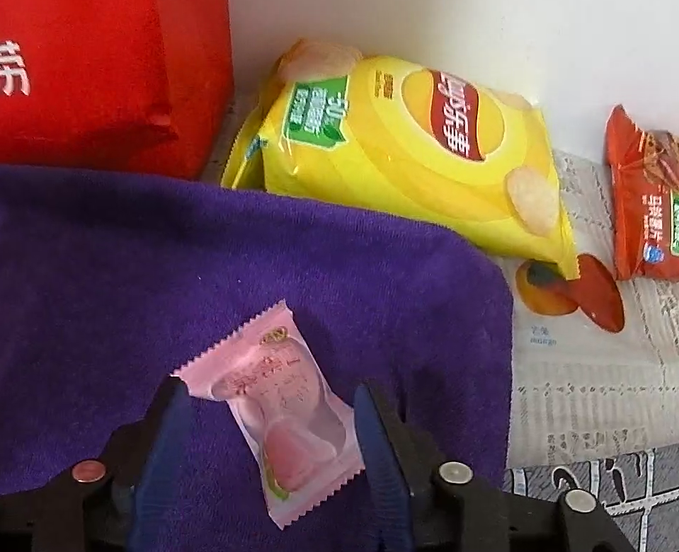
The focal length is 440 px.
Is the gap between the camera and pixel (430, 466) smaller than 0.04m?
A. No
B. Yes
A.
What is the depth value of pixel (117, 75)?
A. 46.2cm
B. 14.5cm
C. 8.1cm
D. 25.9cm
B.
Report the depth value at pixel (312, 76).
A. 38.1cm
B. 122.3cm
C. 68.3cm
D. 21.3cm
D.
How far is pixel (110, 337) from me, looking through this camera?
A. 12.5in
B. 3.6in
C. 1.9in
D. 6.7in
D.
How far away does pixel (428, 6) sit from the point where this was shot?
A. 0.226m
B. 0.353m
A.
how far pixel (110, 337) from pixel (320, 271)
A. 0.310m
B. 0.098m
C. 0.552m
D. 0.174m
B.
